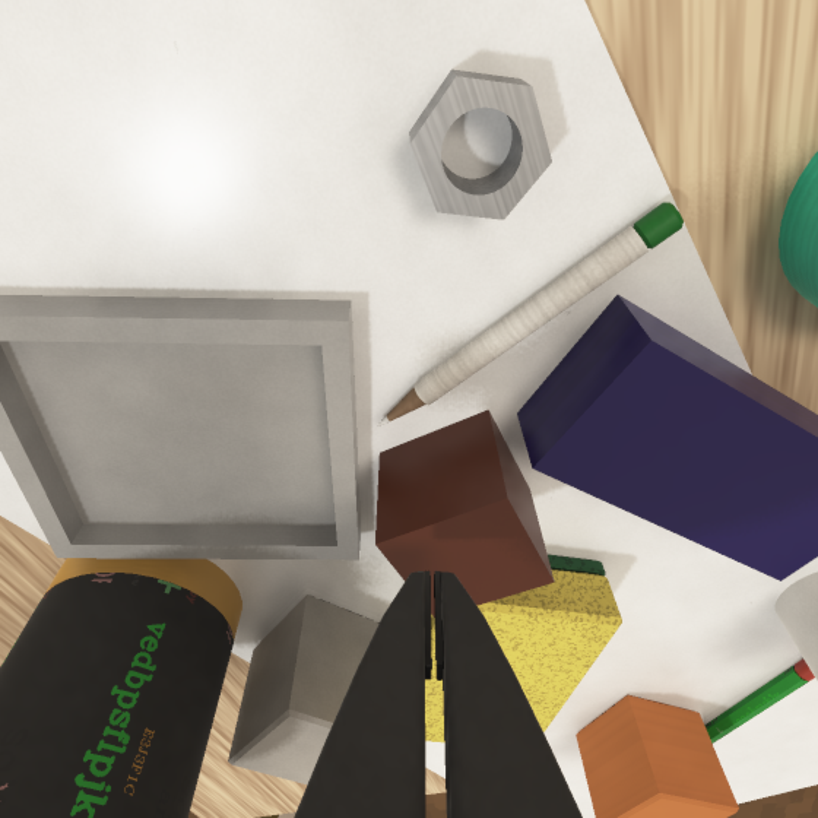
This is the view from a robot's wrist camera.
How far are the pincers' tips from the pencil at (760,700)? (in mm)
225
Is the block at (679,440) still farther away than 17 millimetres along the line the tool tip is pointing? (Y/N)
Y
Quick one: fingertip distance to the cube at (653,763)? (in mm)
187
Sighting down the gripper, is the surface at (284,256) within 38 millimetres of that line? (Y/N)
N
